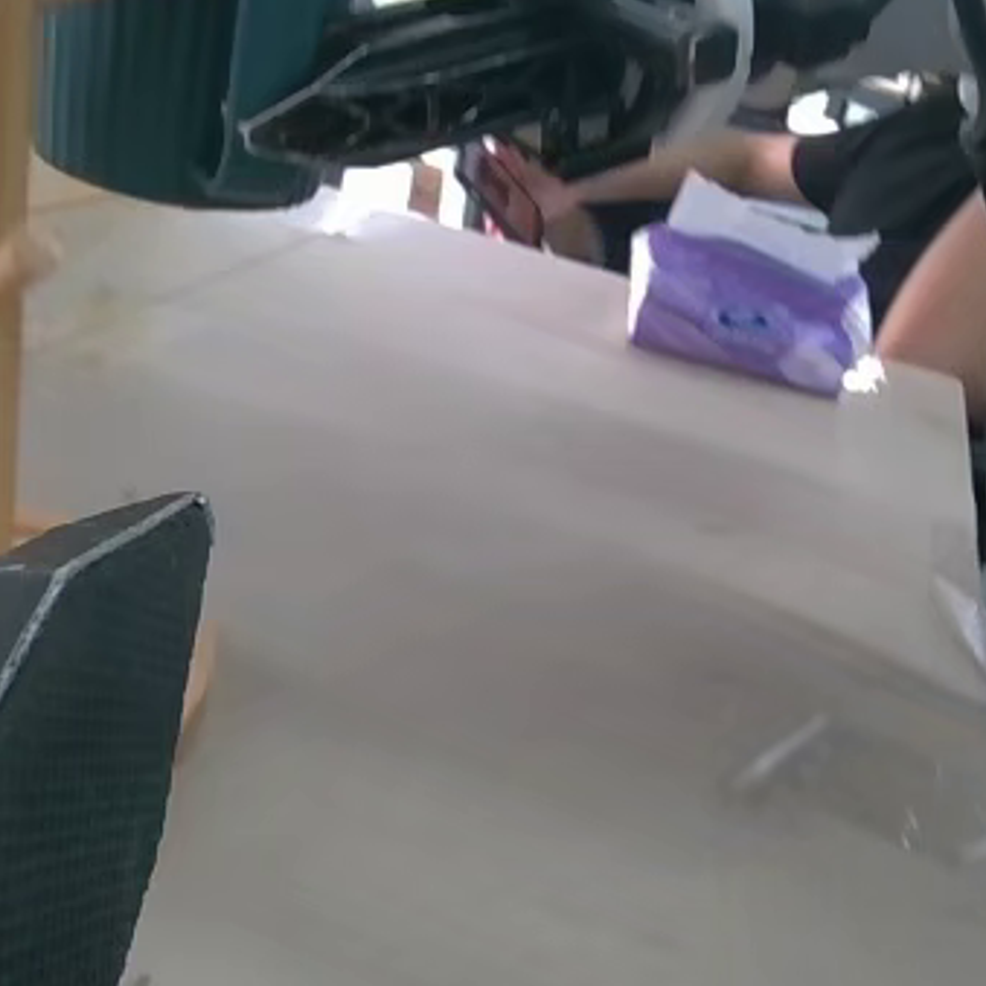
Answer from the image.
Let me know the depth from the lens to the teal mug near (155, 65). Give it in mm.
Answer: 236 millimeters
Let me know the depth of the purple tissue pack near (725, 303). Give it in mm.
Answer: 607 millimeters
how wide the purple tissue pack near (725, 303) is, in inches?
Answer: 3.5 inches
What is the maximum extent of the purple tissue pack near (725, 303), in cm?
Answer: 13.2 centimeters
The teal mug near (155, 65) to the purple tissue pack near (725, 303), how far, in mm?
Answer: 416 millimeters
